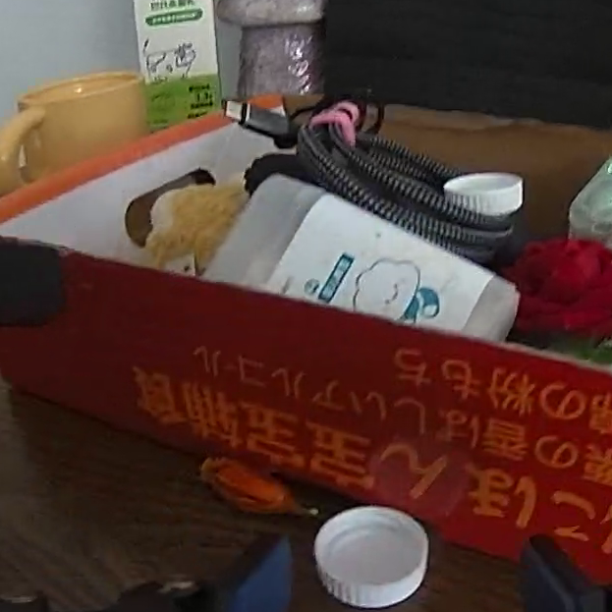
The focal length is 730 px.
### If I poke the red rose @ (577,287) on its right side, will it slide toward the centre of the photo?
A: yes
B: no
A

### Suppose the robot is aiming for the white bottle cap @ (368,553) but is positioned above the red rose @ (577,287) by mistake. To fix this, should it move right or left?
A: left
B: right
A

